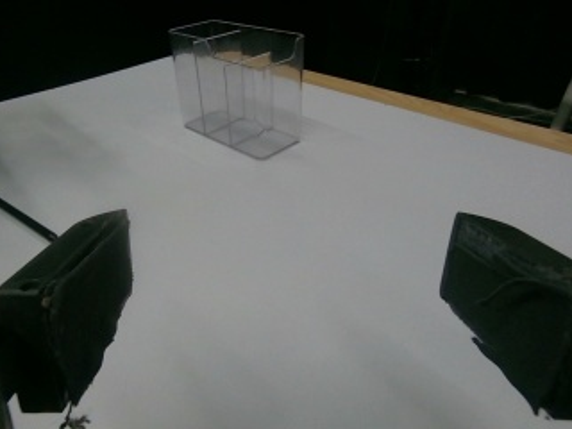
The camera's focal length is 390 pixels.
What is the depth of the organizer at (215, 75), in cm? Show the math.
Real size ≈ 12.1 cm
Edges: (232, 148), (237, 24)
Size in the image = √((237 − 232)² + (148 − 24)²) = 124 px
Depth = focal length × real size / size in the image = 390 × 12.1 / 124 = 38.1 cm
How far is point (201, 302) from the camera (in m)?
0.234
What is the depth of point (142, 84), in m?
0.562
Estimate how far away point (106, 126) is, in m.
0.451
